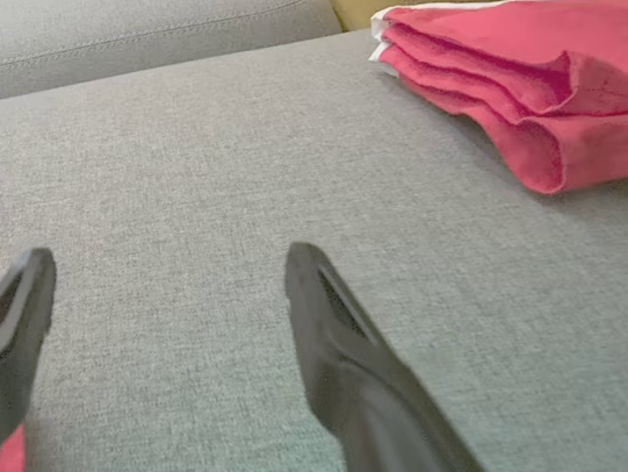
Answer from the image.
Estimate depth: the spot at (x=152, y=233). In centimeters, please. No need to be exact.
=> 22 centimeters
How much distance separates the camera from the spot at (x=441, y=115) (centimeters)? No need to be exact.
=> 29 centimeters
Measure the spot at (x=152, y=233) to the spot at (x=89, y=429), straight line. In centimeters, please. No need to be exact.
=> 8 centimeters
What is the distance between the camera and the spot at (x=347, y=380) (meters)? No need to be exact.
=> 0.08 meters
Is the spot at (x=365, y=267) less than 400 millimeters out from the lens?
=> yes
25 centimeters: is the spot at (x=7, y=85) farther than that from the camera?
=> yes
